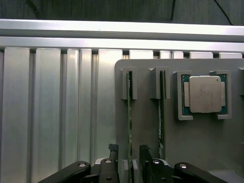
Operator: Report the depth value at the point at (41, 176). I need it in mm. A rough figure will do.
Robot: 185 mm
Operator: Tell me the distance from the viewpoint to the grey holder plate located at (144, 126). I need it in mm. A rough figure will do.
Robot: 183 mm
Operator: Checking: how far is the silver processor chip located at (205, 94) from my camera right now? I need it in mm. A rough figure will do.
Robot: 173 mm
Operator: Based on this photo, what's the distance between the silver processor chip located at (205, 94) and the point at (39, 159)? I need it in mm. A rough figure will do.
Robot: 215 mm
